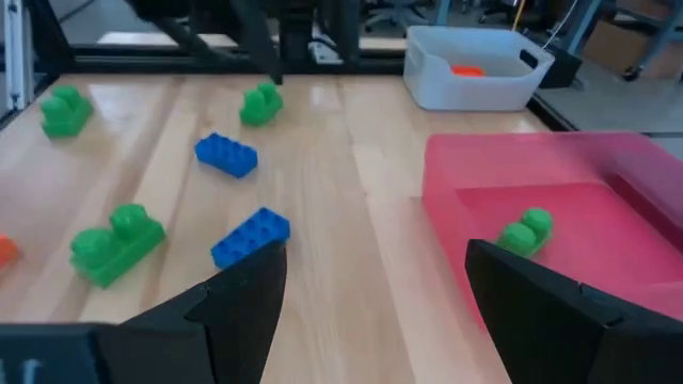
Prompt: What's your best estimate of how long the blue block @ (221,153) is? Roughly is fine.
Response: around 7 cm

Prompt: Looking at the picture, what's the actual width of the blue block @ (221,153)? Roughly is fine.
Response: around 3 cm

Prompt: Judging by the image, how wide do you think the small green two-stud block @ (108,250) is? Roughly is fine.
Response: around 4 cm

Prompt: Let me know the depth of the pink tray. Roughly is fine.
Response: around 39 cm

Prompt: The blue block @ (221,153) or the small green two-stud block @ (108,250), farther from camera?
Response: the blue block

